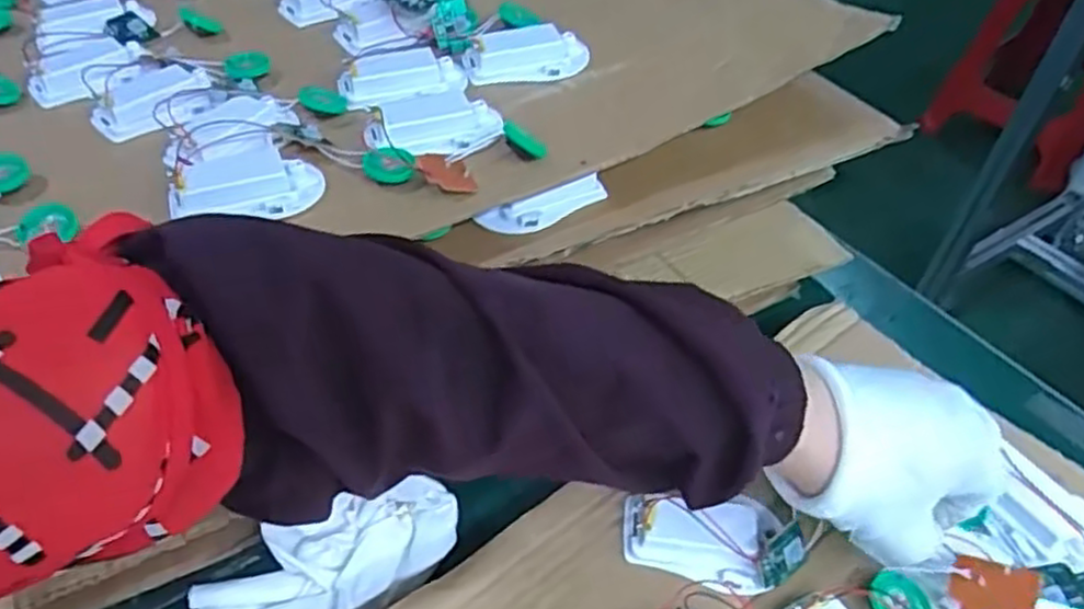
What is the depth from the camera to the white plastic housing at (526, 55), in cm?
49.8
